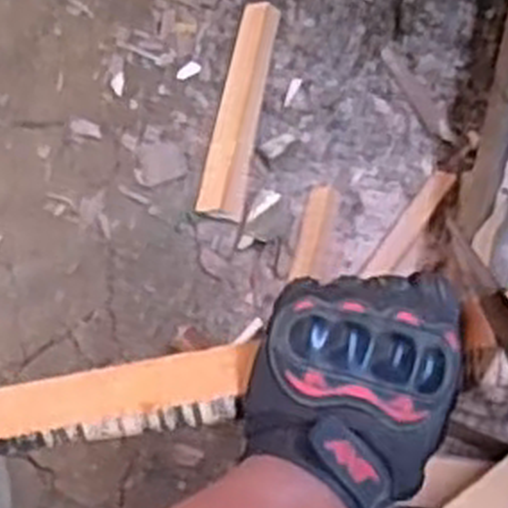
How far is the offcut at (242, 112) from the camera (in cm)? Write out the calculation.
Edge pixels: (264, 2), (217, 218)
Real size ≈ 17.7 cm
Size in the image = √((264 - 217)² + (218 - 2)²) = 221 px
Focal length ≈ 1040 px
Depth = focal length · real size / size in the image = 1040 · 17.7 / 221 = 83.3 cm
